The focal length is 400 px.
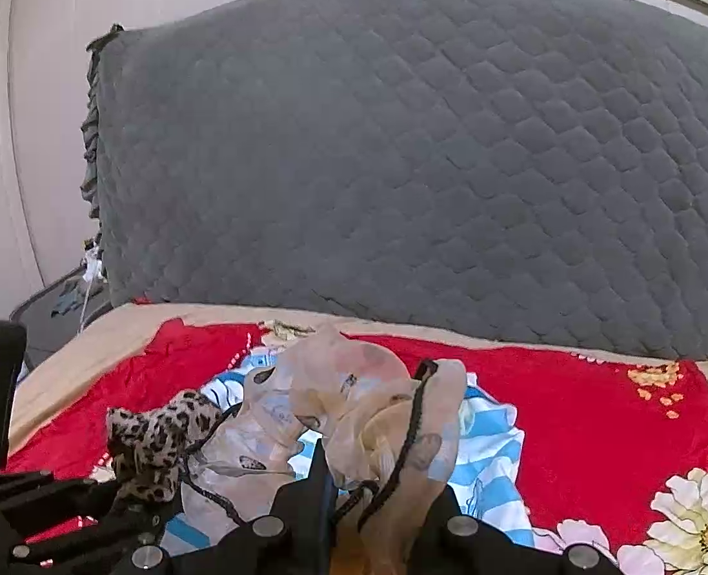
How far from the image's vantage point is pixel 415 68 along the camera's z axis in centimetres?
51.1

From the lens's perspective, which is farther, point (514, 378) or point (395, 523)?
point (514, 378)

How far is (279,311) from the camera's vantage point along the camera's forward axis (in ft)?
2.068

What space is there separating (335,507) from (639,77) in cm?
65.4

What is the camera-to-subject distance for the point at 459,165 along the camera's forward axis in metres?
0.532

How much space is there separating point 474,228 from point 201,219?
0.456 meters

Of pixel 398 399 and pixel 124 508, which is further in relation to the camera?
pixel 124 508

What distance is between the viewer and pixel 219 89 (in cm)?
59.3

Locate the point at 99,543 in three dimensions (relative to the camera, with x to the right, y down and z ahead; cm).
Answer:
(-9.8, 9.0, 10.2)

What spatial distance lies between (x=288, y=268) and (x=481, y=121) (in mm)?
374

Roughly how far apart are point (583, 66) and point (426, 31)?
23.2 cm

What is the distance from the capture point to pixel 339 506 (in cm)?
8.7

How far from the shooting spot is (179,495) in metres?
0.155

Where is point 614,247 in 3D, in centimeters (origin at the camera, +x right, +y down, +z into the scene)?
(37.9, -7.3, 49.1)

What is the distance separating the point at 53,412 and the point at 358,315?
1.599ft

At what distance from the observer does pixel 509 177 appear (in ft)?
1.689

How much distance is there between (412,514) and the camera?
0.256ft

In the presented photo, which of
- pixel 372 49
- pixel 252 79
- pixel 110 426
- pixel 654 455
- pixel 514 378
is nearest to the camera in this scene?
pixel 110 426

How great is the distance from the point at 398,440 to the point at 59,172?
4.973 feet

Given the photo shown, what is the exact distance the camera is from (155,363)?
0.504 metres

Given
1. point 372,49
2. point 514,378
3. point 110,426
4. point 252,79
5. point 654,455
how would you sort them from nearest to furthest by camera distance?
1. point 110,426
2. point 654,455
3. point 514,378
4. point 372,49
5. point 252,79

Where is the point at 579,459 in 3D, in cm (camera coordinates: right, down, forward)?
(21.4, 15.5, 30.4)

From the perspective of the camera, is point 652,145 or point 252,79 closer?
point 652,145
